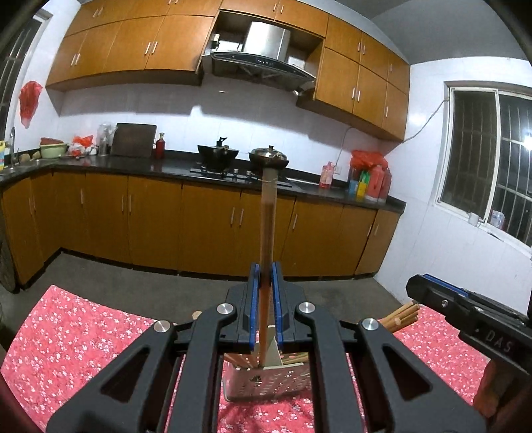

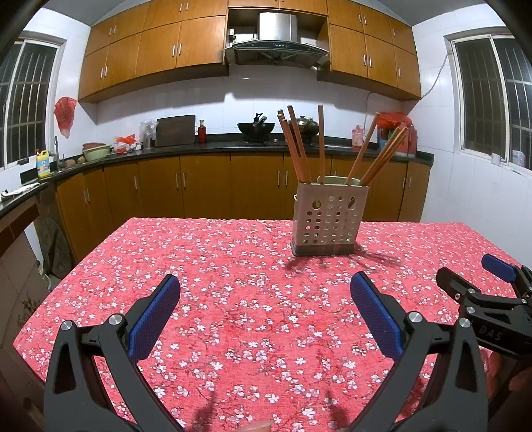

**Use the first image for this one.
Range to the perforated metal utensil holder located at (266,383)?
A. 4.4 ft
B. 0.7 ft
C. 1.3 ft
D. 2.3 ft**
B.

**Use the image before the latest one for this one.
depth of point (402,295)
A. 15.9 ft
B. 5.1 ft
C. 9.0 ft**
B.

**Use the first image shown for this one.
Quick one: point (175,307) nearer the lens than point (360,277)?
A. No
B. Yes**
B.

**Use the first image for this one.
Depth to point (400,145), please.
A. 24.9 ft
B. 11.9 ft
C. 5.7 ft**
C.

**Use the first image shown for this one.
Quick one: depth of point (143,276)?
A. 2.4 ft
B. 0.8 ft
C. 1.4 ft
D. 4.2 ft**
D.

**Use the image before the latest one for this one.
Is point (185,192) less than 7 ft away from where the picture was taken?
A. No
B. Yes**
B.

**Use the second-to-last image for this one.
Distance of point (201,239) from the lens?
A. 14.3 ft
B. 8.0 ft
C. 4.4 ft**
C.

